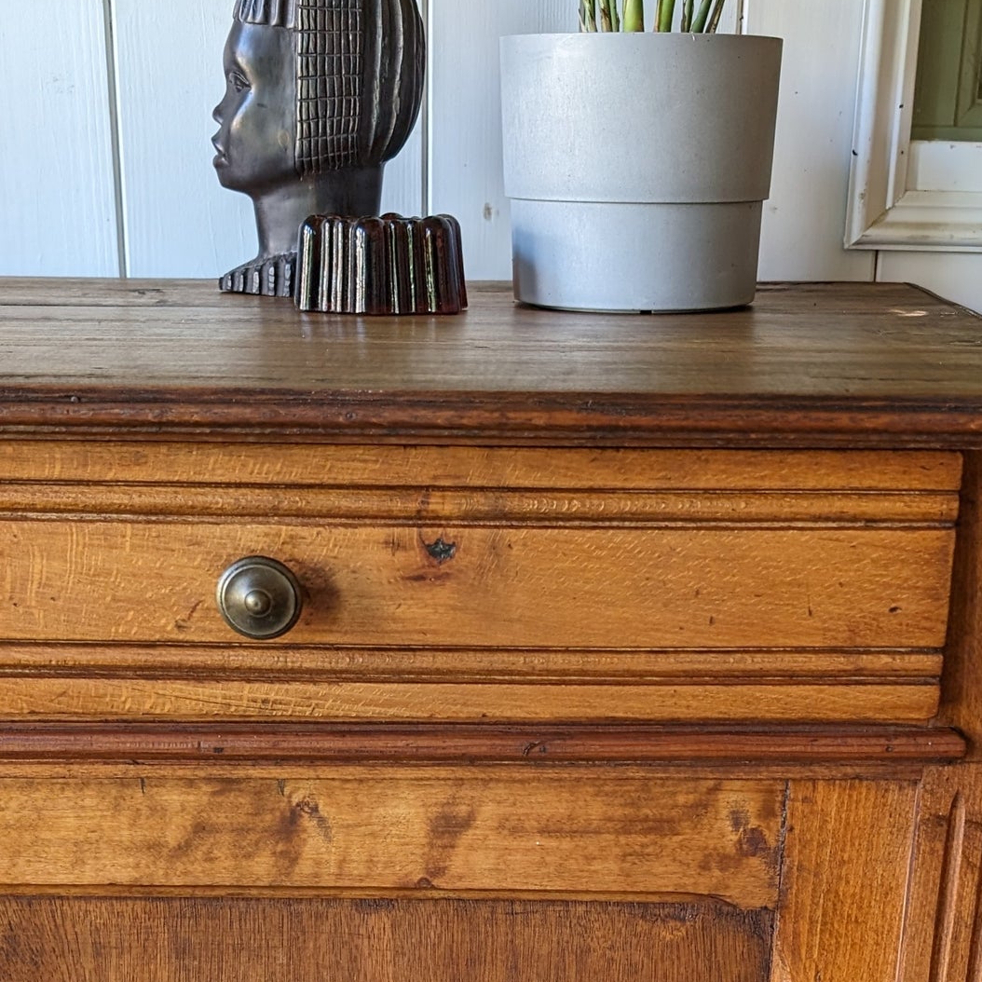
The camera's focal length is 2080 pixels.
Prompt: What is the distance between the camera and the brass drawer knob?
Response: Roughly 79.9 centimeters

Prompt: Across, is the white plant pot bigger than 10 centimeters?
Response: Yes

Prompt: For a 6 centimeters opening, is the brass drawer knob narrow enough?
Response: Yes

Prompt: How far is the brass drawer knob located at (260, 598) located from the white plant pot located at (639, 168)?
Response: Roughly 31.5 centimeters

